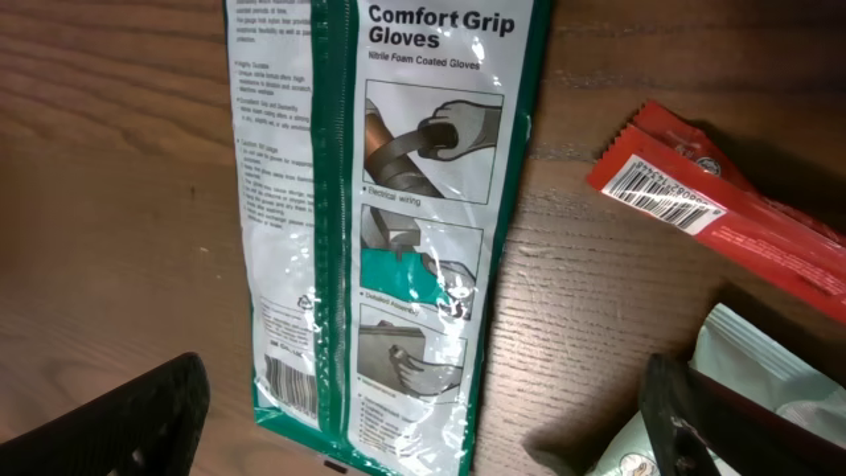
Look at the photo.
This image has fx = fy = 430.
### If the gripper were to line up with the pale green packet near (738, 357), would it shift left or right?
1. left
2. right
2

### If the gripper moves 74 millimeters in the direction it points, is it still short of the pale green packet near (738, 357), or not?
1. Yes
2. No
2

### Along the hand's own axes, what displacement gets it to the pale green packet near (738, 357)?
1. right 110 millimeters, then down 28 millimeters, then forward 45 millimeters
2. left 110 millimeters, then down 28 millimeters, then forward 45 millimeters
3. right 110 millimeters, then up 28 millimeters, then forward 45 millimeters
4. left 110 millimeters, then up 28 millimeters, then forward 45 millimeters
1

